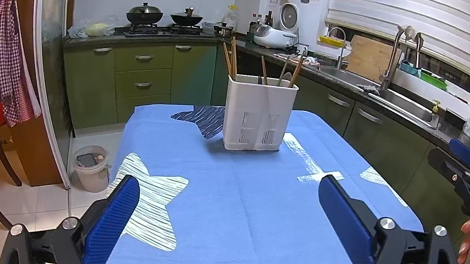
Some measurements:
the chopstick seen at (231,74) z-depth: 45.6 cm
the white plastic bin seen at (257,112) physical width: 14.1 cm
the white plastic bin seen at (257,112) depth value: 45.3 cm
